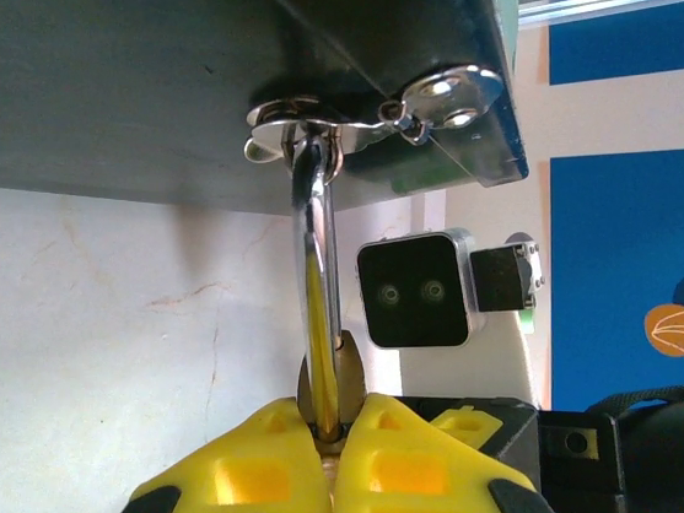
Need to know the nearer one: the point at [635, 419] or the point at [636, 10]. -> the point at [635, 419]
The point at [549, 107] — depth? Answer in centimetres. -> 68.5cm
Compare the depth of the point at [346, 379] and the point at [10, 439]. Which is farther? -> the point at [10, 439]
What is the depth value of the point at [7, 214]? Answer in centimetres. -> 11.0cm
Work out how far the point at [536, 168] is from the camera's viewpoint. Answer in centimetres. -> 67.1cm
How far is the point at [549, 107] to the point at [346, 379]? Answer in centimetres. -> 70.5cm
